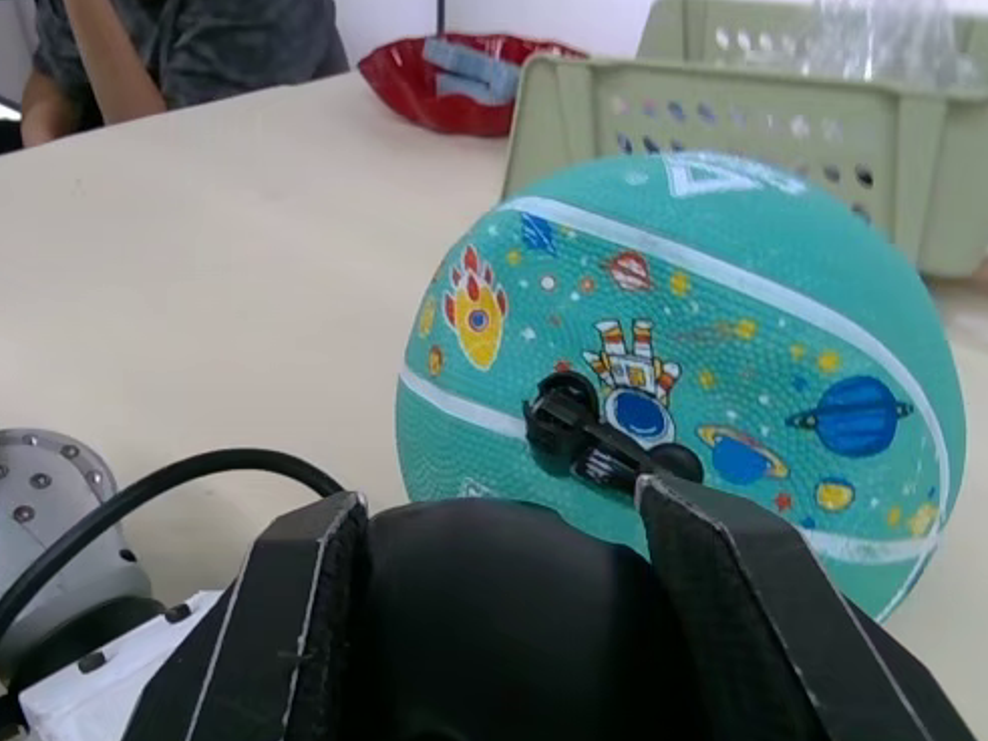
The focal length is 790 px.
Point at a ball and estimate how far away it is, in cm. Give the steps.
Location: (685, 369)
Edges: (425, 289), (967, 429)
Size in the image = √((967 − 425)² + (429 − 289)²) = 560 px
Physical size ≈ 16.0 cm
Distance = focal length × physical size / size in the image = 790 × 16.0 / 560 = 22.6 cm
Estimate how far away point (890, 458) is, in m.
0.19
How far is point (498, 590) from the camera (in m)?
0.08
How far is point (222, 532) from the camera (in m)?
0.33
